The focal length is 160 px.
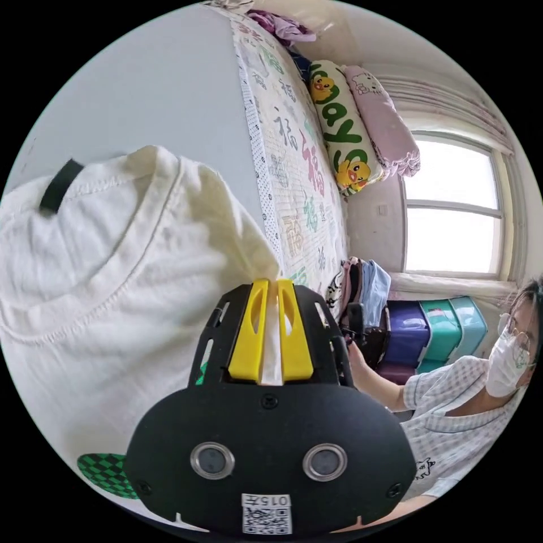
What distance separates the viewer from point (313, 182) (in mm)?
440

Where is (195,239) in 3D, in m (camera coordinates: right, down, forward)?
(-0.067, -0.033, 0.125)

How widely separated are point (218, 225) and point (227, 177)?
70 millimetres

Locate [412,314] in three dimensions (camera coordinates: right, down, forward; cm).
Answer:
(120.0, 32.0, 102.6)

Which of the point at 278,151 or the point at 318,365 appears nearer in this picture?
the point at 318,365

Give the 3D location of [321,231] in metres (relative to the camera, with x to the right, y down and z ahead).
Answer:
(0.159, -0.152, 0.494)

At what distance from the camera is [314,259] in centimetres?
43.1

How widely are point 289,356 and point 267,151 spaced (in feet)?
1.019

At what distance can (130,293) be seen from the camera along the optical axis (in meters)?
0.080

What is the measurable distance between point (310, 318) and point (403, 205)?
1663 millimetres

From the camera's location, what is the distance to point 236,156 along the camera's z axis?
0.167 meters

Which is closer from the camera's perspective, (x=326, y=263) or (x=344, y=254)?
(x=326, y=263)

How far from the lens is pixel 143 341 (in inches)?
3.45

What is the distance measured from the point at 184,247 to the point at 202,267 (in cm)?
2.5

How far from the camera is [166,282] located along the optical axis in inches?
4.23

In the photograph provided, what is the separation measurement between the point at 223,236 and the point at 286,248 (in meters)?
0.171

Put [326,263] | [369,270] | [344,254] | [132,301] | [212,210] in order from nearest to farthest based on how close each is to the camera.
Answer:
1. [132,301]
2. [212,210]
3. [326,263]
4. [369,270]
5. [344,254]

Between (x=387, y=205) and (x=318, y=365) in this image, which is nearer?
(x=318, y=365)

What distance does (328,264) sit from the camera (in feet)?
1.883

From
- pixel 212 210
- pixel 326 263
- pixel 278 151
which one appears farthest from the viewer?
pixel 326 263

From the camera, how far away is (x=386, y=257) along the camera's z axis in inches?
50.68

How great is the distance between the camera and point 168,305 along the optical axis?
11.0 cm

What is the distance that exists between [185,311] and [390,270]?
1.690m
